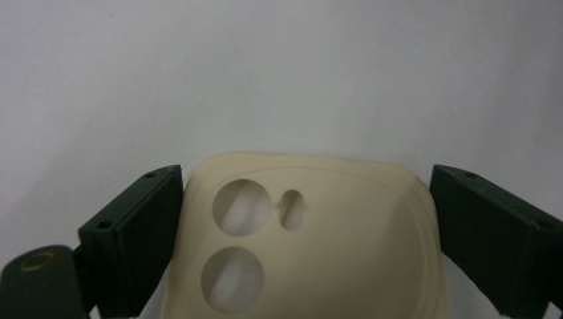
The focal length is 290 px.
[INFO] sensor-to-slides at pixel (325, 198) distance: not visible
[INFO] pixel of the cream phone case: (332, 253)
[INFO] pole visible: no
